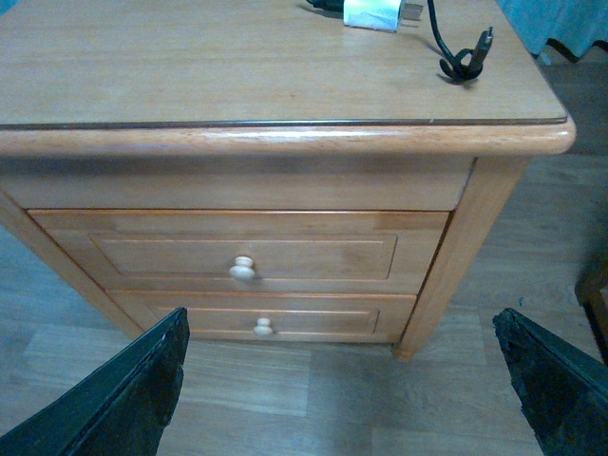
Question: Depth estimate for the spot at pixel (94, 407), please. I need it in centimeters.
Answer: roughly 6.4 centimeters

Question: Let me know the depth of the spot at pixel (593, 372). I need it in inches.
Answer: roughly 2.9 inches

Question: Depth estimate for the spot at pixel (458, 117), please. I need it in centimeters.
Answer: roughly 23.6 centimeters

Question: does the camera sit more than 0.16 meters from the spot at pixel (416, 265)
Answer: yes

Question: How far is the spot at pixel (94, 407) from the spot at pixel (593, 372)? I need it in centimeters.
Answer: roughly 9.3 centimeters

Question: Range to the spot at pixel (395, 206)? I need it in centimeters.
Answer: roughly 30.6 centimeters

